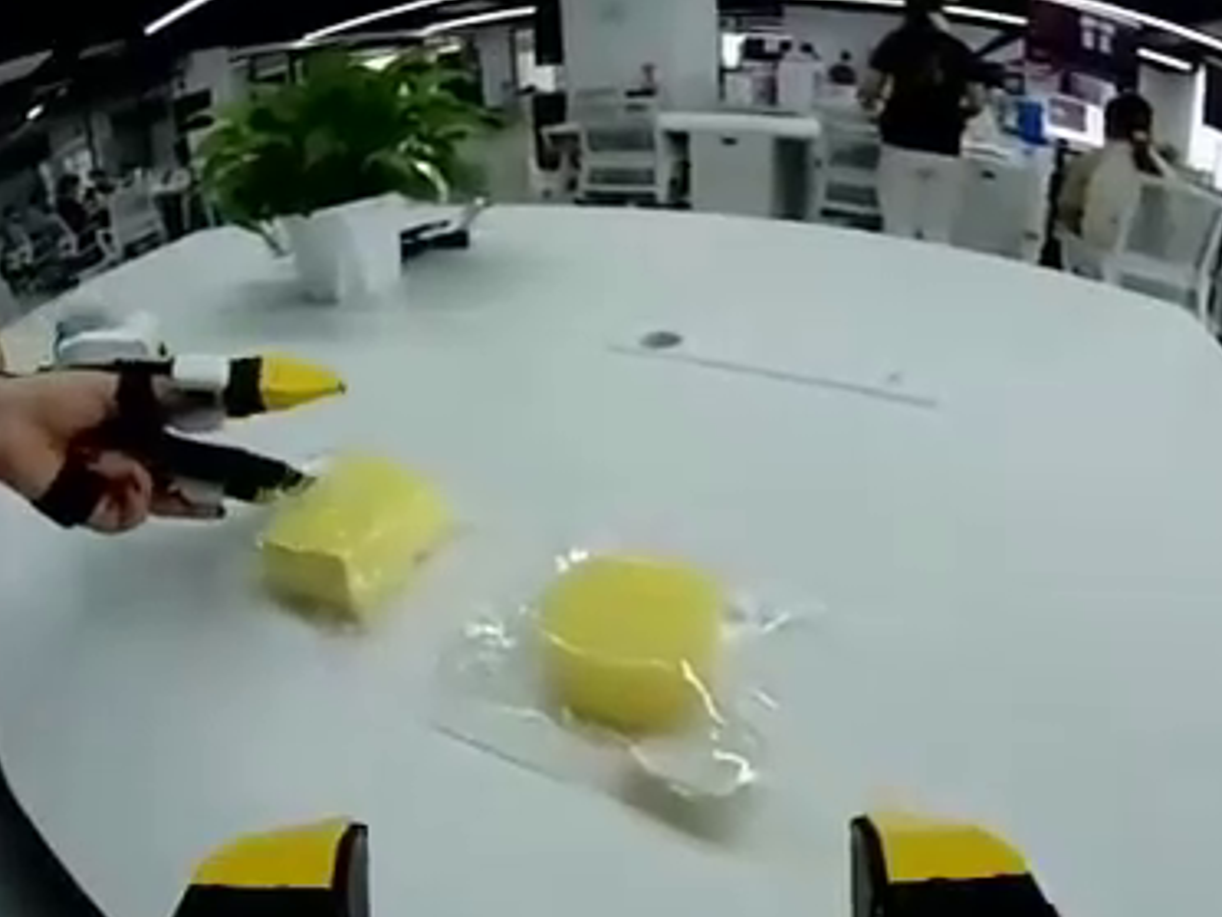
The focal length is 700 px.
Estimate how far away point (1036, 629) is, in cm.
31.4
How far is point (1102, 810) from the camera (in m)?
0.225
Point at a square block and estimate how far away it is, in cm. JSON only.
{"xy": [353, 527], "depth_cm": 35.3}
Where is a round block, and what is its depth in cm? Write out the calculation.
Location: (635, 642)
Edges: (532, 628), (717, 659)
Size in pixels = sqrt((717 - 532)^2 + (659 - 628)^2) = 188 px
True size ≈ 8.1 cm
Depth = focal length * true size / size in pixels = 700 * 8.1 / 188 = 30.2 cm
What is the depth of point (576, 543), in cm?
39.6
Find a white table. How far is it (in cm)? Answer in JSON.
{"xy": [1098, 570], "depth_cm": 34.5}
